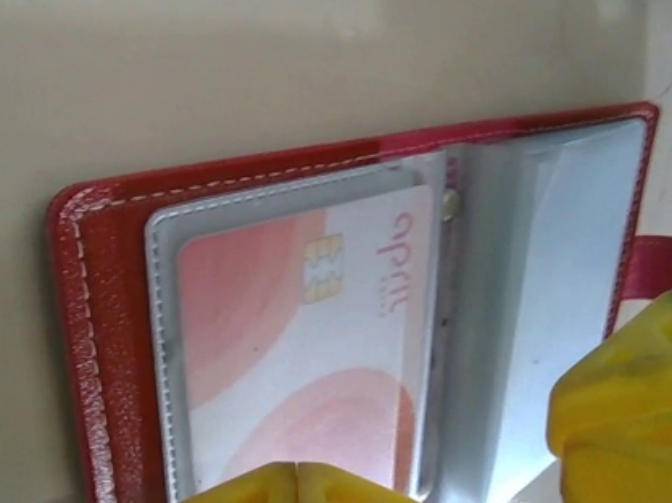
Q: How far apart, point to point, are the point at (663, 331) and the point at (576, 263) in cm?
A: Approximately 4 centimeters.
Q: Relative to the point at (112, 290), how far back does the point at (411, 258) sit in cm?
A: Approximately 4 centimeters.
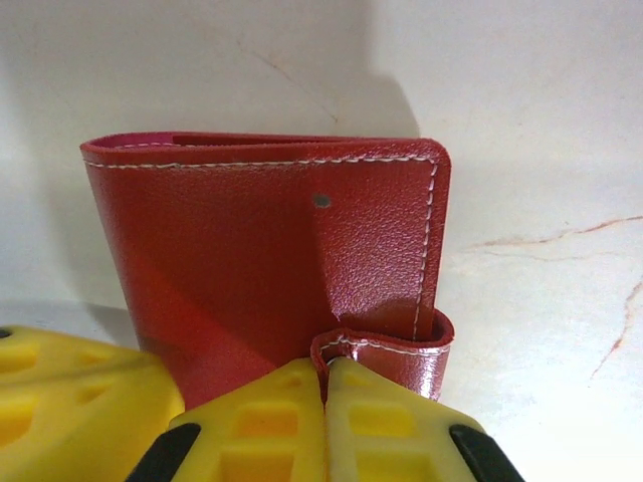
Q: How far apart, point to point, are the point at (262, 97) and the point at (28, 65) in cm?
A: Approximately 6 centimeters.
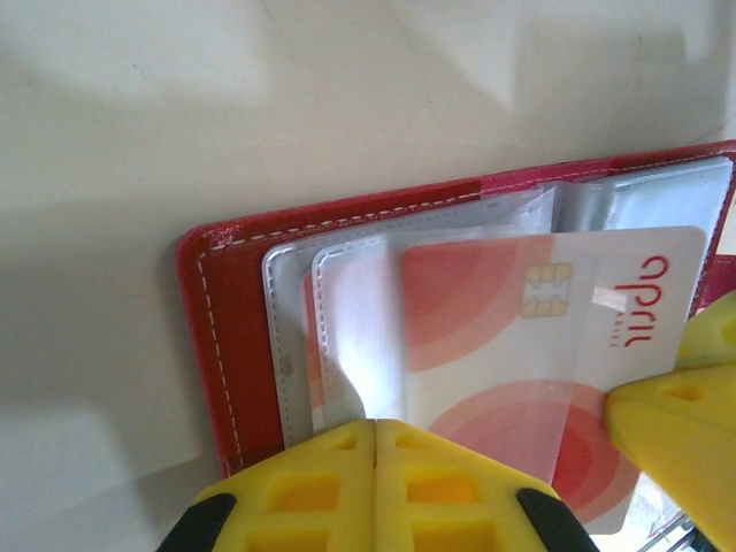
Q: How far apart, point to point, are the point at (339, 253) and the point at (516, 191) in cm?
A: Approximately 4 centimeters.
